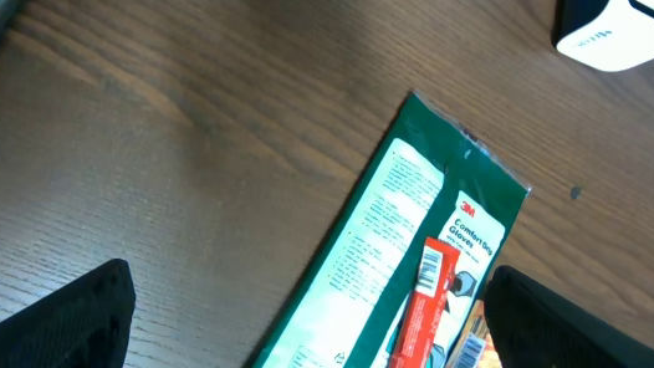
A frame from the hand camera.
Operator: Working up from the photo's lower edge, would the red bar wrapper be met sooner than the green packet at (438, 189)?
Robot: yes
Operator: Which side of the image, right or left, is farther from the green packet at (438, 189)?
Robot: left
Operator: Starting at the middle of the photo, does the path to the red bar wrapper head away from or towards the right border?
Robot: towards
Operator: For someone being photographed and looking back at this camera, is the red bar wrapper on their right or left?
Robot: left
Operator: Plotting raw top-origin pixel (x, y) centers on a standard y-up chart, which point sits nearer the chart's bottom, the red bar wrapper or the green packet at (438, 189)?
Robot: the green packet
